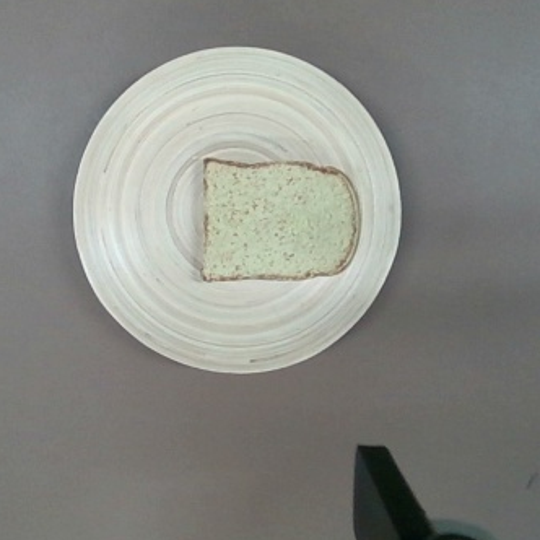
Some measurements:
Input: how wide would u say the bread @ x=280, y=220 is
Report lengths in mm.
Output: 143 millimetres
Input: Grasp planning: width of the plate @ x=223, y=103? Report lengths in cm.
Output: 30.1 centimetres
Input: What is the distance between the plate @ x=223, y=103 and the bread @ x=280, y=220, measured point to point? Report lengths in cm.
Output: 12.2 centimetres
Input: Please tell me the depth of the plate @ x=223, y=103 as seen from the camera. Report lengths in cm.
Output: 59.0 centimetres
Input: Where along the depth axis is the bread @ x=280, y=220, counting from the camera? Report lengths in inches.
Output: 23.2 inches
